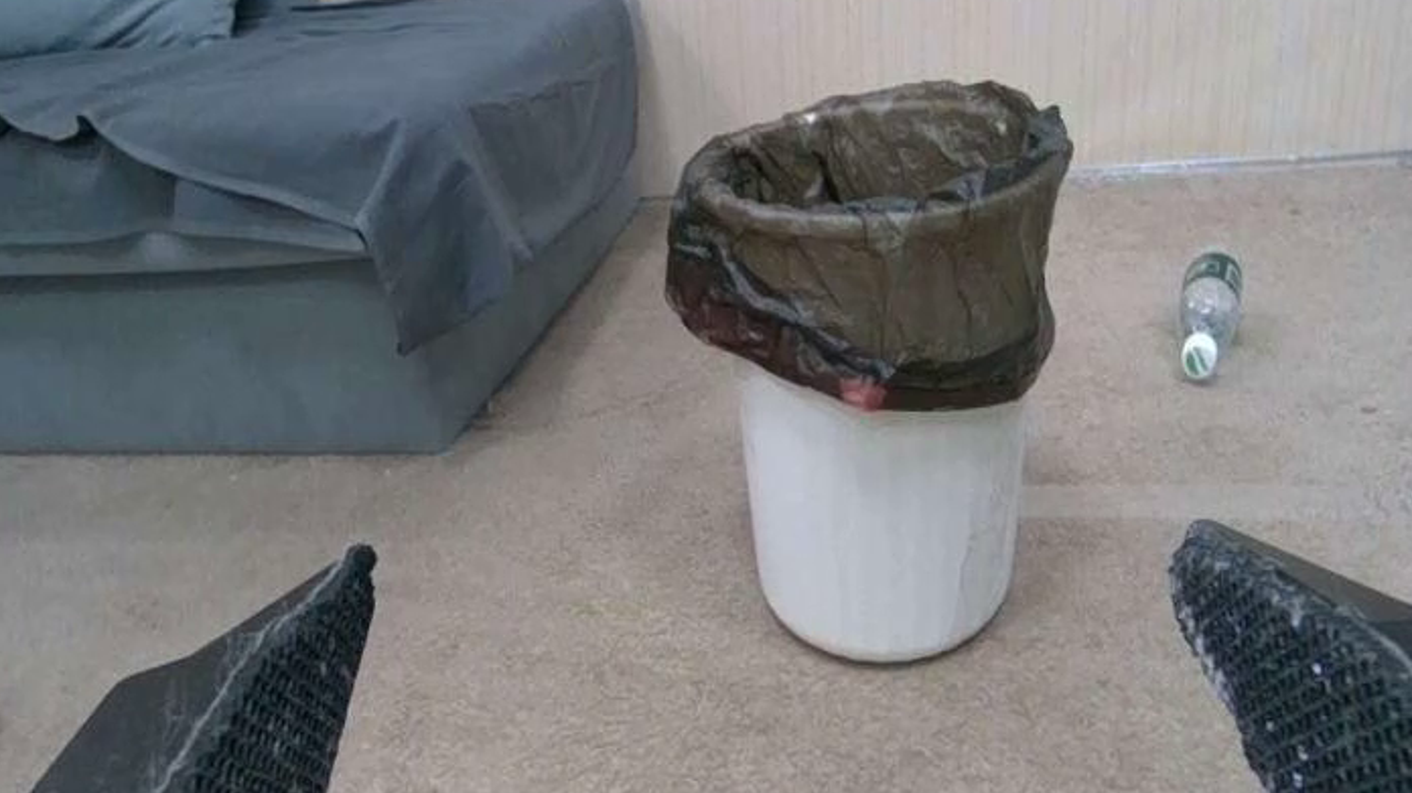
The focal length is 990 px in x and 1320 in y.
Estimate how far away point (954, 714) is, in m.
0.637
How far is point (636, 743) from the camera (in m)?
0.655
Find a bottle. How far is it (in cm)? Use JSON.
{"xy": [1208, 303], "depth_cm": 97.6}
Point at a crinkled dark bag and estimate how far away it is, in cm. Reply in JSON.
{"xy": [857, 236], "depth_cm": 56.4}
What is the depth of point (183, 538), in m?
0.929
